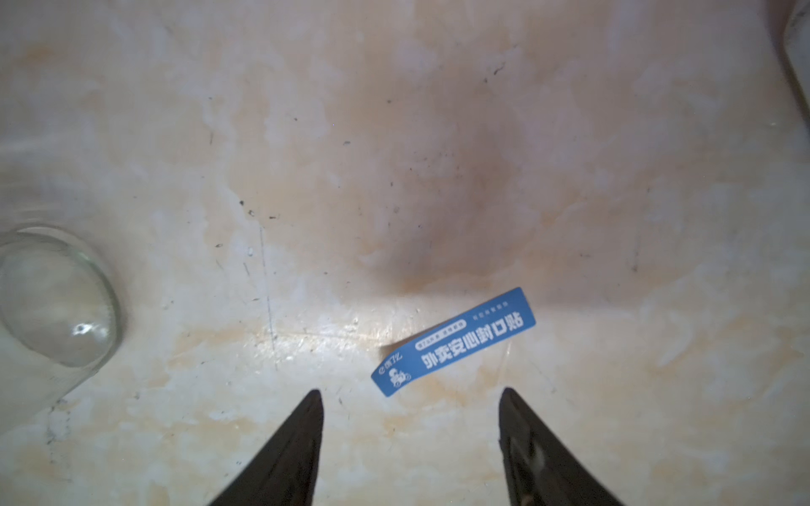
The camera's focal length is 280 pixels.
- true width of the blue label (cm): 2.0
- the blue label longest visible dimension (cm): 8.2
